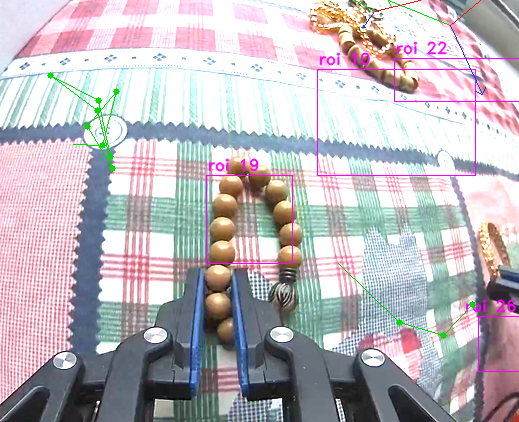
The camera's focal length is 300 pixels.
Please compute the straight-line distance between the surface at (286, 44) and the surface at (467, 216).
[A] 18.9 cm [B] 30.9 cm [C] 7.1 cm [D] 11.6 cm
A
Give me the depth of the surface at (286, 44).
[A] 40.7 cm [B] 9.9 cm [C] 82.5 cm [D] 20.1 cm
D
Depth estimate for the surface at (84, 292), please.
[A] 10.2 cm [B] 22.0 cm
A
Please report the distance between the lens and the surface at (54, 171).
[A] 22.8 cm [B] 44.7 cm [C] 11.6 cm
C
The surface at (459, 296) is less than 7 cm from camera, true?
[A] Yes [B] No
B
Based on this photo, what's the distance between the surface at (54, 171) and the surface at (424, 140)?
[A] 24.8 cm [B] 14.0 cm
A
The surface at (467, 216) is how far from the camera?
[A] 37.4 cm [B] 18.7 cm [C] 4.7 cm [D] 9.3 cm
B
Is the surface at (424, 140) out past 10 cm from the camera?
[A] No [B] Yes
B
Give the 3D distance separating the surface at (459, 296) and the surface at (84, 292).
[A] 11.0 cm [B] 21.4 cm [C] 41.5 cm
B
